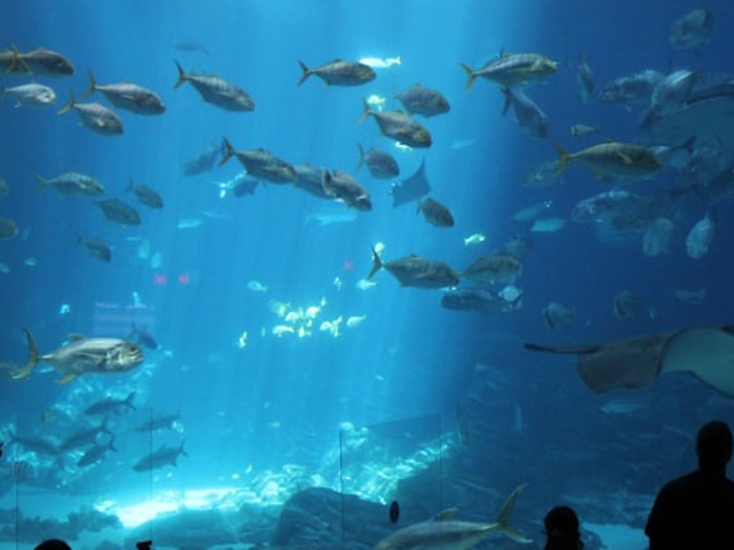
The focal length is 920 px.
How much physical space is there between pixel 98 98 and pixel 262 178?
42.9m

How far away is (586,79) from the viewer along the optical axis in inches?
549

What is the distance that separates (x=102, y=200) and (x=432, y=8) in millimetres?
35796

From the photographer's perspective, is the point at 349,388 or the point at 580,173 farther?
the point at 580,173

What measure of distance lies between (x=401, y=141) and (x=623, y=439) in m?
13.3

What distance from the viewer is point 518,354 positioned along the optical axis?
3322 cm

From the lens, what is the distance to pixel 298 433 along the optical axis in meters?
34.6

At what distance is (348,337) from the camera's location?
199 ft

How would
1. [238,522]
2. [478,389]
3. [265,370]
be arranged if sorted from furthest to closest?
[265,370] → [478,389] → [238,522]

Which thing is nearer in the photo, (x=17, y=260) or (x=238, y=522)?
(x=238, y=522)

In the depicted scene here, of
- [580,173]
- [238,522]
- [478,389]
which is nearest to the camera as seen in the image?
[238,522]

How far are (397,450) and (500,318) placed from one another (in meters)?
36.3

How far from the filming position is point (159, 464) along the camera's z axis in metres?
11.7

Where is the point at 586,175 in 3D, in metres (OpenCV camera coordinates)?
(15.56, -7.10, 65.67)

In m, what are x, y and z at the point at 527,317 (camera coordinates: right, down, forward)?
(7.63, 2.00, 44.07)

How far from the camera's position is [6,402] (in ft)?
95.4

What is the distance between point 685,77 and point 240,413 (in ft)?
99.8

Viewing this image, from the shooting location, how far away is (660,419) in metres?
22.2

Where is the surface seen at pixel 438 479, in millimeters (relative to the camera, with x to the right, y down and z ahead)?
(500, 1438, 6487)

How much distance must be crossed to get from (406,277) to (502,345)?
2374 cm

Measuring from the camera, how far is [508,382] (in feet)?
89.7

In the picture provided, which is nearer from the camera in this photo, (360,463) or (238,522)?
(360,463)

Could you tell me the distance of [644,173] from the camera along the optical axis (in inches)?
369
